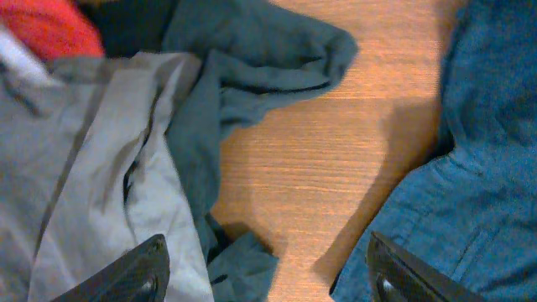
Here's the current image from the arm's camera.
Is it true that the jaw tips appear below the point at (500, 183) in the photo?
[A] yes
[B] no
A
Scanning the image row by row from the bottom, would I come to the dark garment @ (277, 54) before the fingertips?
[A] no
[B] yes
A
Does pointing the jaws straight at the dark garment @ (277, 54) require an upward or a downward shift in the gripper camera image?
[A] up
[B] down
A
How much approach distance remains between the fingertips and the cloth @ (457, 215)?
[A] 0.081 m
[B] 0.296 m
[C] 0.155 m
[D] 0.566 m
C
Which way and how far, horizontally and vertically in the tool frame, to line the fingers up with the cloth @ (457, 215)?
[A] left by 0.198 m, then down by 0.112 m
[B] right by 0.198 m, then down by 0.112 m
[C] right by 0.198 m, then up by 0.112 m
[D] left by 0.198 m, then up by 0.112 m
B
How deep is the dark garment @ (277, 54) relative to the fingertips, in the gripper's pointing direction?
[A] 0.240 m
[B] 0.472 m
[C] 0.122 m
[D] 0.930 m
A
